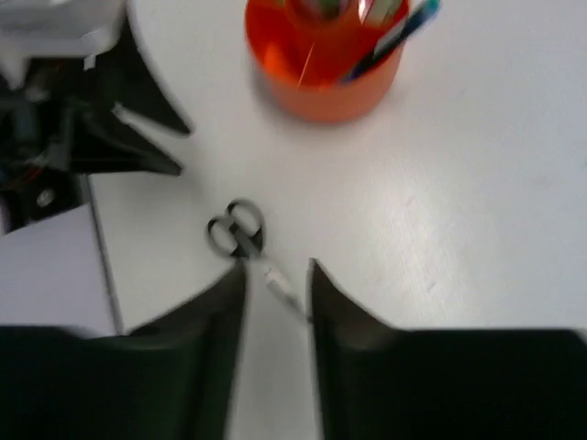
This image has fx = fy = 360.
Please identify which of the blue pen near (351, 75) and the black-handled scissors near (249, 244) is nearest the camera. blue pen
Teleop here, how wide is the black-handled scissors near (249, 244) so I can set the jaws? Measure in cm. 6.6
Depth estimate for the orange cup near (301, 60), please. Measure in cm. 38.0
